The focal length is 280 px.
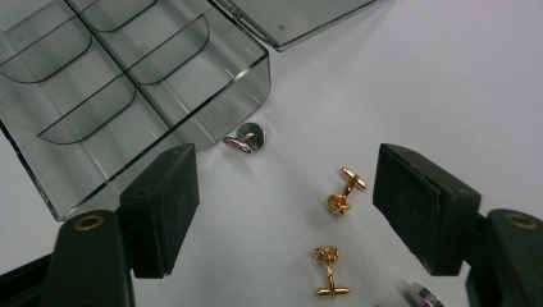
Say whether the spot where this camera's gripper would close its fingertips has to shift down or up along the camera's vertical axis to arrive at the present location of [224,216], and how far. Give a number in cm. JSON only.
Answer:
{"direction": "down", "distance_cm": 2.9}

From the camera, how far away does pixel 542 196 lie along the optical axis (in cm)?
15.0

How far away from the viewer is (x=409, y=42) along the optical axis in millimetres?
184

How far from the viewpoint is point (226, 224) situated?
0.156 meters

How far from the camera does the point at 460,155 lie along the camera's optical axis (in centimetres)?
16.0

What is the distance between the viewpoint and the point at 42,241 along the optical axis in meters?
0.160

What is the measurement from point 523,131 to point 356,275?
0.129 m

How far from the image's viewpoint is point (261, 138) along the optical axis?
168mm

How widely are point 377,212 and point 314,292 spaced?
54 millimetres

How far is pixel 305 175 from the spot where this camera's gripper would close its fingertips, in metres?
0.051

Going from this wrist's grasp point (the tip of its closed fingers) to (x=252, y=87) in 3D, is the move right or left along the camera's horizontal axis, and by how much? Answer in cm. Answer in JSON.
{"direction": "left", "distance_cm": 1.9}

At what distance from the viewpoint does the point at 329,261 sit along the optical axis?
0.142m

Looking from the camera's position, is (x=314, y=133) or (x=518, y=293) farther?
(x=314, y=133)

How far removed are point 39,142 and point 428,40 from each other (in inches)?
9.81

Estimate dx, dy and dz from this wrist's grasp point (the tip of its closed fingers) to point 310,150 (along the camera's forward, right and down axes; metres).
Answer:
(0.053, 0.015, -0.008)

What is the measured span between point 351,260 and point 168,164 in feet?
0.365

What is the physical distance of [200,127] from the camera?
14.4 cm

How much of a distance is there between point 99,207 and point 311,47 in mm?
156

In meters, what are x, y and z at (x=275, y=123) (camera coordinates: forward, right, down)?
(0.172, 0.003, -0.018)

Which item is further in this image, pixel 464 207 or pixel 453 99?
pixel 453 99

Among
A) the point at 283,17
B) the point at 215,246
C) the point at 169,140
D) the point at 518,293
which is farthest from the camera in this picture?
the point at 283,17

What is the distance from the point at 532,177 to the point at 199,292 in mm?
193

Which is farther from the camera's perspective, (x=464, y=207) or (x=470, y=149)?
(x=470, y=149)

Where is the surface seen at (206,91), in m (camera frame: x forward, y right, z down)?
(0.180, -0.042, -0.040)

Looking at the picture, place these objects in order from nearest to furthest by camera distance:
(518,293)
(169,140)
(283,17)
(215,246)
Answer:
1. (518,293)
2. (169,140)
3. (215,246)
4. (283,17)

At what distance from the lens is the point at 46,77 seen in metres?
0.192

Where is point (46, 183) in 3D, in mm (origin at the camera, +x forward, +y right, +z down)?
(128, -104, 14)
